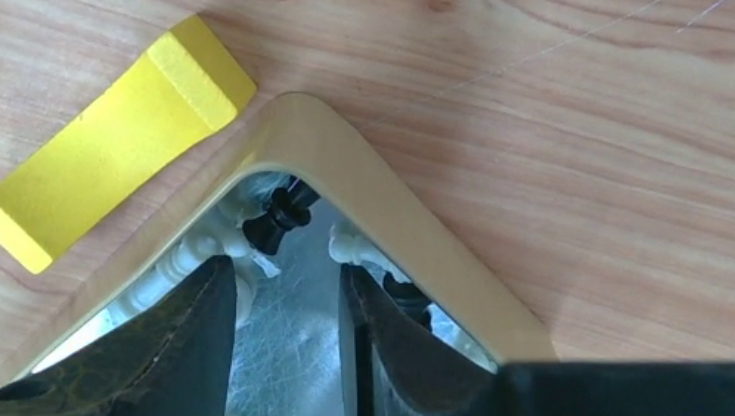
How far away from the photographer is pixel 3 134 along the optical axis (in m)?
0.171

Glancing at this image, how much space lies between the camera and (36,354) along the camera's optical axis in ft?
0.623

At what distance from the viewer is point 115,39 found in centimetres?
16.0

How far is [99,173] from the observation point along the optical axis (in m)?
0.164

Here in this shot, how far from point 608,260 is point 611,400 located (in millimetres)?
161

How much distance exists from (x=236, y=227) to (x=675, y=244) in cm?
12.1

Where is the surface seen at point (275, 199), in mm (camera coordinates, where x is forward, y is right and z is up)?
(167, -25, 2)

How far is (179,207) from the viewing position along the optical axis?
0.171 meters

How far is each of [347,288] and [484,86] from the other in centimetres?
7.0

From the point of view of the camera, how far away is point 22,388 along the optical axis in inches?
2.89

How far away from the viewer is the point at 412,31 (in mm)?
159

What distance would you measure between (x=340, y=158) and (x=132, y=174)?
0.058 m

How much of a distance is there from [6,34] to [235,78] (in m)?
0.065

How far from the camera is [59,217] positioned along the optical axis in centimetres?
16.1

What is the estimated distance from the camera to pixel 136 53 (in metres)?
0.162

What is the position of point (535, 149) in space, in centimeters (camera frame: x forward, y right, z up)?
(17.2, 4.4, 1.6)

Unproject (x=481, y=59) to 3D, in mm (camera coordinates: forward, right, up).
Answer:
(162, 28, 37)

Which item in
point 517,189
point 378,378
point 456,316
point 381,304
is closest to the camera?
point 378,378

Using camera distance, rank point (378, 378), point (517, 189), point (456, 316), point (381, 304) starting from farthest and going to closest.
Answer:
point (517, 189), point (456, 316), point (381, 304), point (378, 378)

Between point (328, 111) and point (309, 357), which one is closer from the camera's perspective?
point (328, 111)

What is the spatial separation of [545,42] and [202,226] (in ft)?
0.323

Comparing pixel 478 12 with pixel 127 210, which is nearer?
pixel 478 12

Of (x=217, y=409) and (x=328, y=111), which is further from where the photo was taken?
(x=328, y=111)
